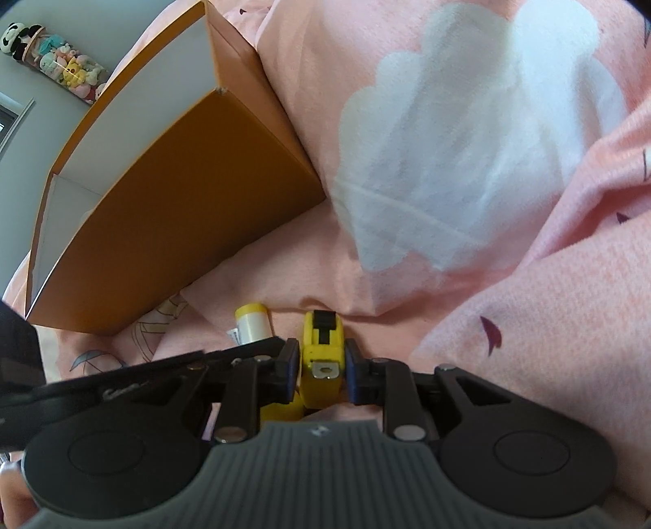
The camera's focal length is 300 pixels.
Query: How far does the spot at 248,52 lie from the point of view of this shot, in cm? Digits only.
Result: 21.2
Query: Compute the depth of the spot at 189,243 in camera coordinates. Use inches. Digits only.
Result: 7.7
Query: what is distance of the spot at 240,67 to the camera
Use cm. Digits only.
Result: 15.4
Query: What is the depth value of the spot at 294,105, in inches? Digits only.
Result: 7.2
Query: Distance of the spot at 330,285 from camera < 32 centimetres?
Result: Yes
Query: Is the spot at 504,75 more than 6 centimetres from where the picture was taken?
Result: Yes
